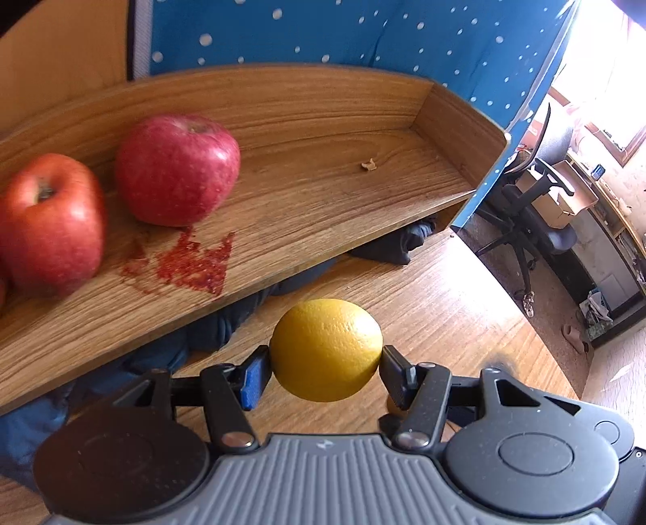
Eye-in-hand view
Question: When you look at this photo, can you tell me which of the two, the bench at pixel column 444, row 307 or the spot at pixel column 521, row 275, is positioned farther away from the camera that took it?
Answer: the spot at pixel column 521, row 275

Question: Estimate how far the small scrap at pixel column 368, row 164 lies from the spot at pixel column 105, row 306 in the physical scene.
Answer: 21.3 centimeters

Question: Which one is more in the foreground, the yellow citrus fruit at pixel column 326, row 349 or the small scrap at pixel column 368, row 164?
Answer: the yellow citrus fruit

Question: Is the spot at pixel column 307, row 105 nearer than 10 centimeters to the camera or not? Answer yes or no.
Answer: no

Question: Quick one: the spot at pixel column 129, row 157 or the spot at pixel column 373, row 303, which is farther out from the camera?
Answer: the spot at pixel column 373, row 303

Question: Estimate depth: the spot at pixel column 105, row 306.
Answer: 11.8 centimeters

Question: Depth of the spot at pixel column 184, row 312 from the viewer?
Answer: 13.2 centimeters

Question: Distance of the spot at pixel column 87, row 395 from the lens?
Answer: 12.7 centimeters

